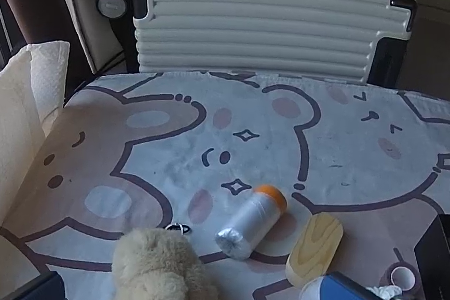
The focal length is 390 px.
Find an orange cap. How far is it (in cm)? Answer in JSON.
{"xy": [266, 189], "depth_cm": 43.9}
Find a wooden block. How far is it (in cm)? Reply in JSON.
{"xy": [318, 242], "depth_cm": 40.7}
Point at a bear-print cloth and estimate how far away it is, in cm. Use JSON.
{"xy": [139, 151], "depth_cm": 55.1}
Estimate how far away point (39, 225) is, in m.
0.476
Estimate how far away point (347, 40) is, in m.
0.590
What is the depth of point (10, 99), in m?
0.472
